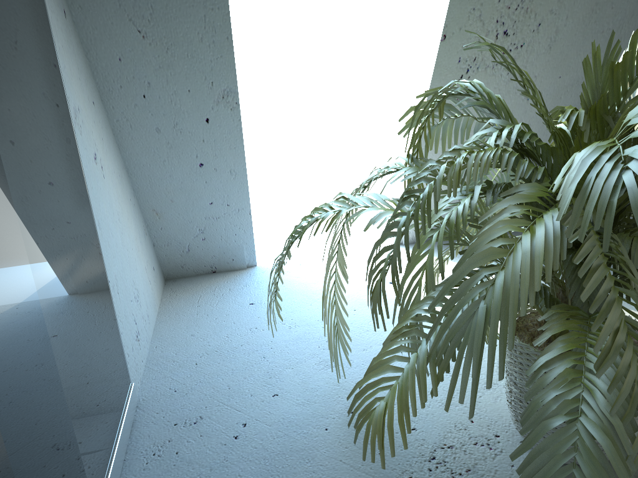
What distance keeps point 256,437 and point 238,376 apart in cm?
31

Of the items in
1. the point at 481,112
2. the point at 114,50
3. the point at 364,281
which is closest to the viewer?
the point at 481,112

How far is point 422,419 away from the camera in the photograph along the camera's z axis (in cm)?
136

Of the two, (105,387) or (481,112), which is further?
(105,387)

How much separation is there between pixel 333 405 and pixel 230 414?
10.8 inches

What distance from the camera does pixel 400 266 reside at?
2.90ft

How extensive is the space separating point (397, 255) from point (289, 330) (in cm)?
109

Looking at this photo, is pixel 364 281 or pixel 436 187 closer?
pixel 436 187

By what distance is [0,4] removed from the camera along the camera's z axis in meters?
0.97

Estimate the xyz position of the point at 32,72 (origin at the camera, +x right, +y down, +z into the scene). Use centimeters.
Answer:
(-57, -33, 109)

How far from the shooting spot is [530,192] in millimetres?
905

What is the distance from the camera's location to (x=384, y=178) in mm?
2654

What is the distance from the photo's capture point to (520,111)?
2122 mm

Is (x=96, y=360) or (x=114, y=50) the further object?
(x=114, y=50)

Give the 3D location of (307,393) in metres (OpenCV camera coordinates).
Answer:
(-0.03, 0.43, 1.52)

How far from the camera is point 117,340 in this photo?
1456 millimetres

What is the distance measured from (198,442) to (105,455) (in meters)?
0.23

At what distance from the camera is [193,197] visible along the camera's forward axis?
2129mm

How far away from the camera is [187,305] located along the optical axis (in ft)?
7.24

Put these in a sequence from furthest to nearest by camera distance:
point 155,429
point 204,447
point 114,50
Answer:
point 114,50 > point 155,429 > point 204,447

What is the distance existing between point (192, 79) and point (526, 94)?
1.07 metres

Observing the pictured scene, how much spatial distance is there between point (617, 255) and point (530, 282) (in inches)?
5.1

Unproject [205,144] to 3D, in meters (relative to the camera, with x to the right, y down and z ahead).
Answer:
(-0.40, -0.33, 1.93)
